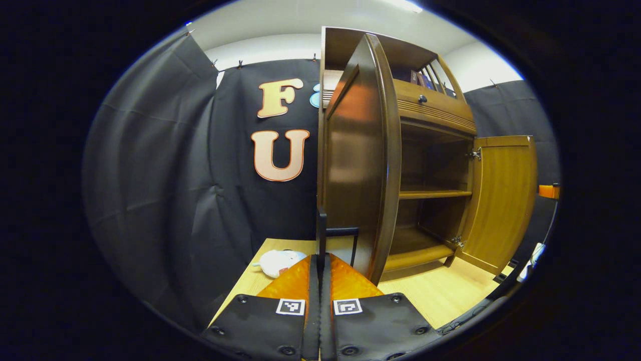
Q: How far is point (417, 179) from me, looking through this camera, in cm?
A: 71.7 cm
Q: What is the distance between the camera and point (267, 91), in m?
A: 0.805 m
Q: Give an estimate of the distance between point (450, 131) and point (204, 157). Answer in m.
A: 1.114 m
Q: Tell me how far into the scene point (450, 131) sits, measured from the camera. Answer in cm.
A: 35.5 cm
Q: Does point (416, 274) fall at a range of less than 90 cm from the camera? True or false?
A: true
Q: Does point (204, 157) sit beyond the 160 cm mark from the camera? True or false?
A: false
